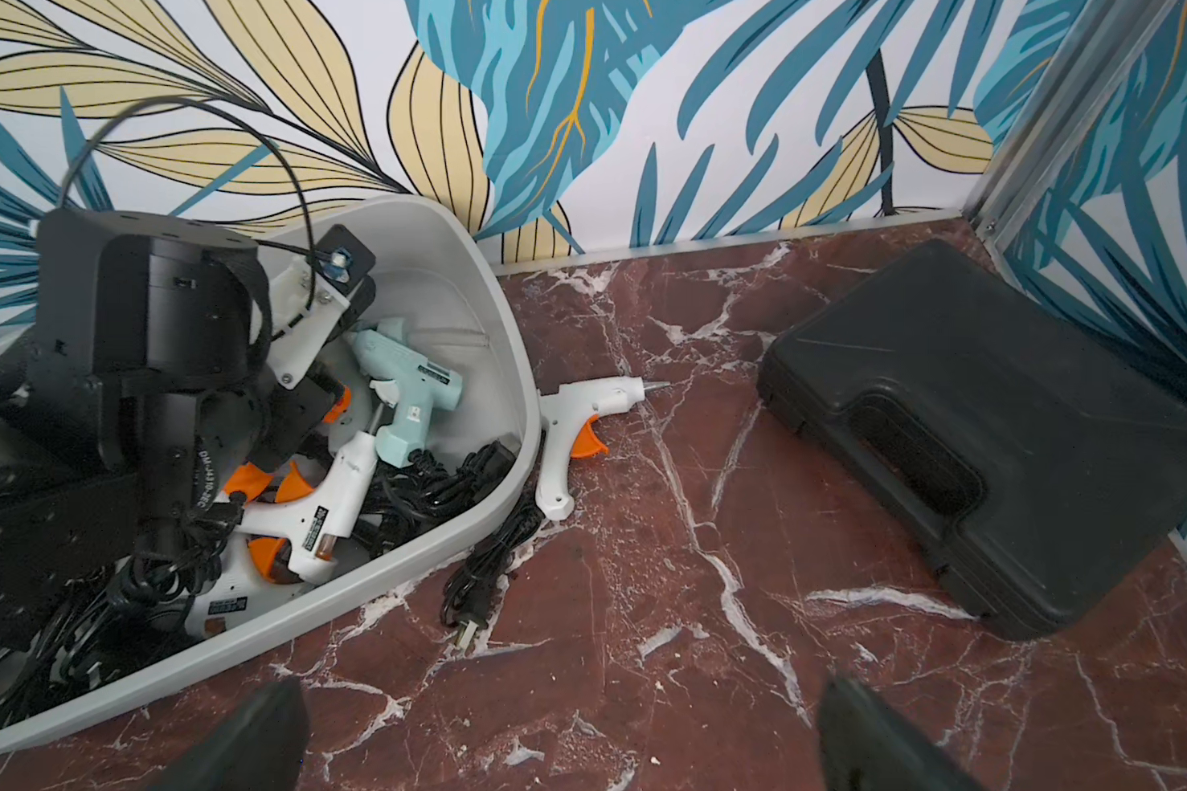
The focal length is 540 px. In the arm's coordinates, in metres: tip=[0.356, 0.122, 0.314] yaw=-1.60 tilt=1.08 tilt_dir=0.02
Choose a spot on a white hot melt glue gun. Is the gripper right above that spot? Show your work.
White hot melt glue gun: at (588, 400)
Going straight down, the gripper lands at: (608, 779)
Offset right in the picture ~ -0.003 m
Offset up in the picture ~ 0.245 m
Picture right, in the arm's axes = (cos(yaw), sin(yaw)) = (cos(-1.60), sin(-1.60)) = (-0.029, -1.000)
Picture up, in the arm's axes = (-sin(yaw), cos(yaw)) = (1.000, -0.029)
Move = offset right * picture right + offset up * picture up = -0.003 * (-0.029, -1.000) + 0.245 * (1.000, -0.029) = (0.245, -0.004) m
Goal = tip + move = (0.356, 0.122) + (0.245, -0.004) = (0.601, 0.118) m
Length of the move = sqrt(0.245**2 + (-0.004)**2) = 0.245 m
Lined up (within 0.02 m)? 0.245 >= 0.02, so no
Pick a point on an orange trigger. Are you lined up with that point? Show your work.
Orange trigger: at (588, 447)
Going straight down, the gripper lands at: (608, 779)
Offset right in the picture ~ -0.005 m
Offset up in the picture ~ 0.209 m
Picture right, in the arm's axes = (cos(yaw), sin(yaw)) = (cos(-1.60), sin(-1.60)) = (-0.029, -1.000)
Picture up, in the arm's axes = (-sin(yaw), cos(yaw)) = (1.000, -0.029)
Move = offset right * picture right + offset up * picture up = -0.005 * (-0.029, -1.000) + 0.209 * (1.000, -0.029) = (0.209, -0.001) m
Goal = tip + move = (0.356, 0.122) + (0.209, -0.001) = (0.565, 0.121) m
Length of the move = sqrt(0.209**2 + (-0.001)**2) = 0.209 m
Lined up (within 0.02 m)? 0.209 >= 0.02, so no
